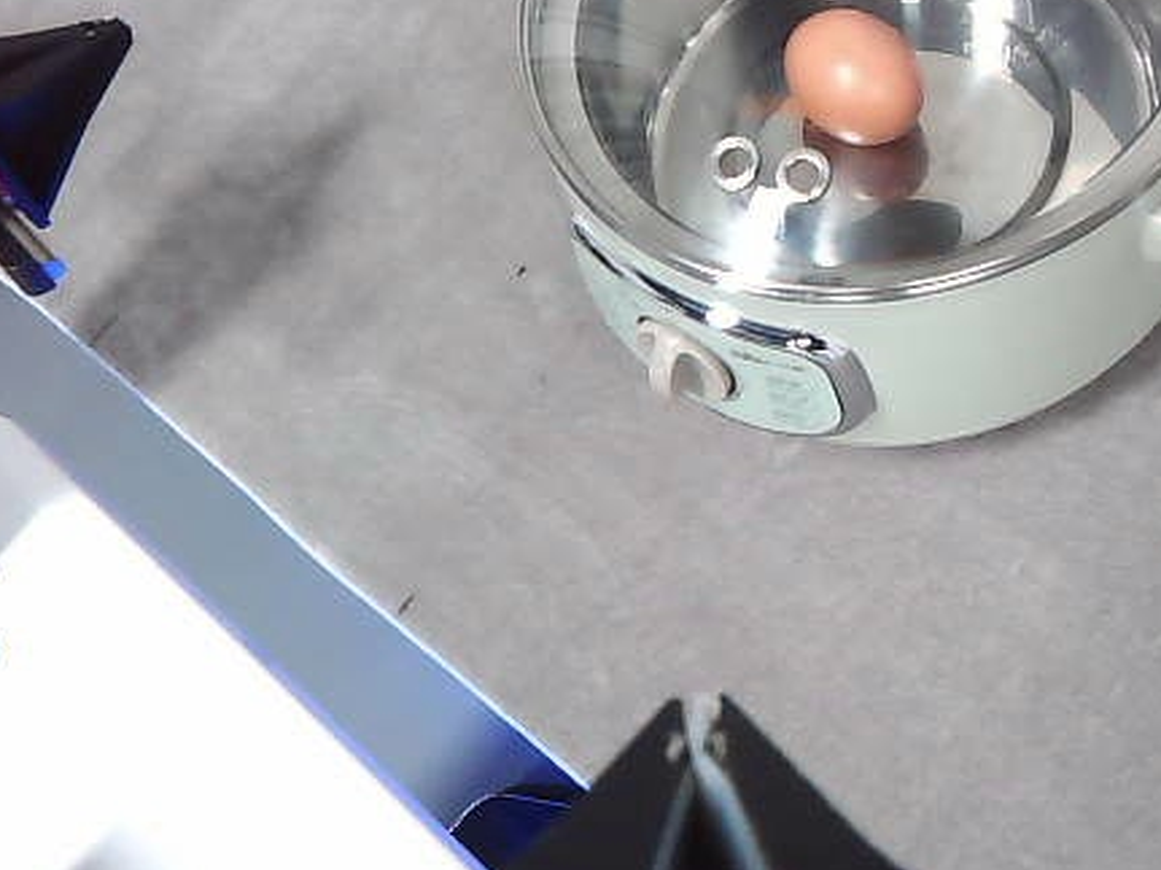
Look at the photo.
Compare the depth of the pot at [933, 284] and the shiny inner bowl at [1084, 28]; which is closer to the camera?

The closer one is the pot.

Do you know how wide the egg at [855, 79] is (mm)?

Just about 49 millimeters.

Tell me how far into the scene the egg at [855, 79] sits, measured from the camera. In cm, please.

It's about 43.8 centimeters away.

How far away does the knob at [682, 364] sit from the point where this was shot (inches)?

Somewhere near 16.0 inches.

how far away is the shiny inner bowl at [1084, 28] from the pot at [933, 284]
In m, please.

~0.173 meters

